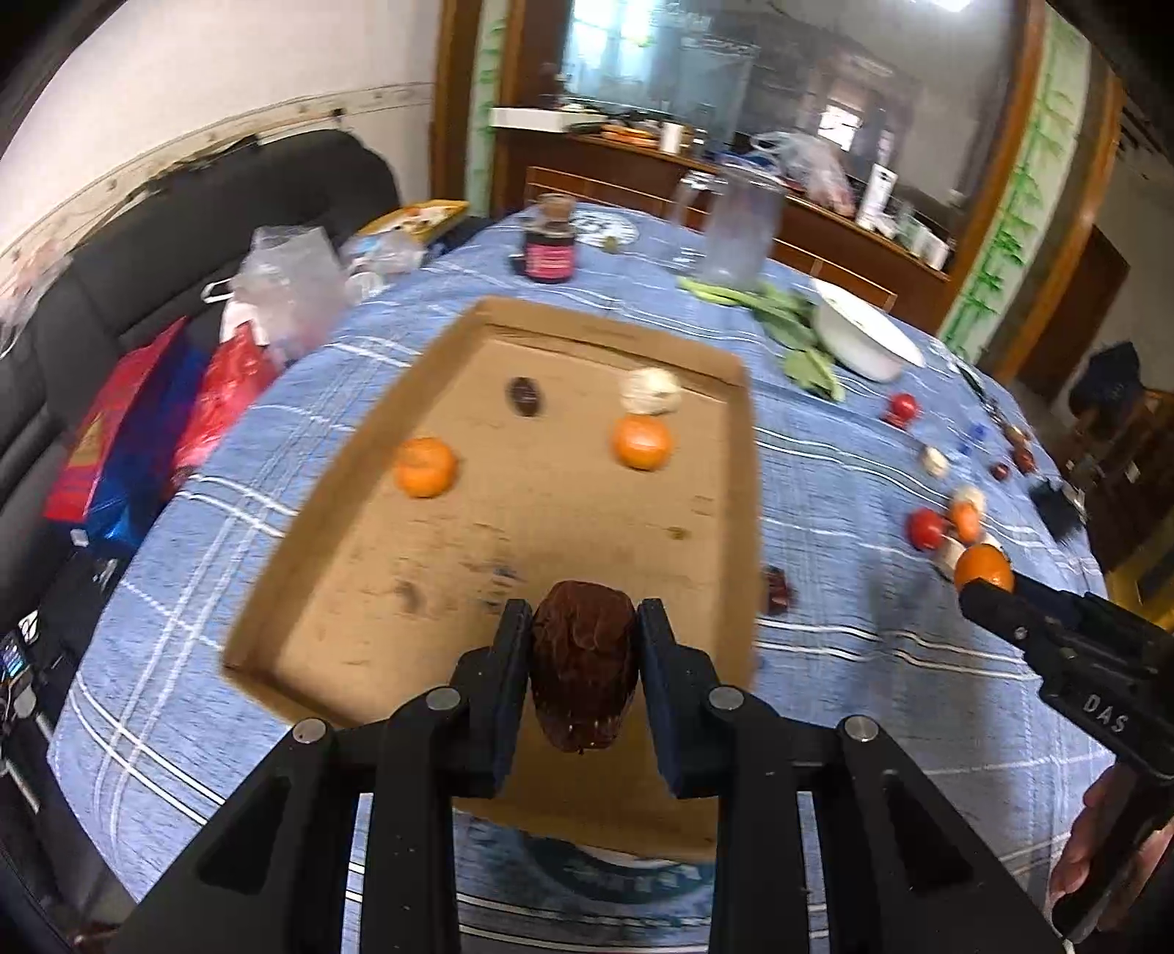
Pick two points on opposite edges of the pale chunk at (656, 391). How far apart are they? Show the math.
Real size ≈ 4.0 cm
Edge pixels: (621, 391), (682, 391)
Size in pixels = 682 − 621 = 61 px
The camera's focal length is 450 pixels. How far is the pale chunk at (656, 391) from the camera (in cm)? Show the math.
Depth = focal length × real size / size in pixels = 450 × 4.0 / 61 = 29.5 cm
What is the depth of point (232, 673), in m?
0.130
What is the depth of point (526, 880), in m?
0.127
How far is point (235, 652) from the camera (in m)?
0.136
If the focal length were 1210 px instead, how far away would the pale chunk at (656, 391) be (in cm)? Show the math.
Depth = focal length × real size / size in pixels = 1210 × 4.0 / 61 = 79.3 cm
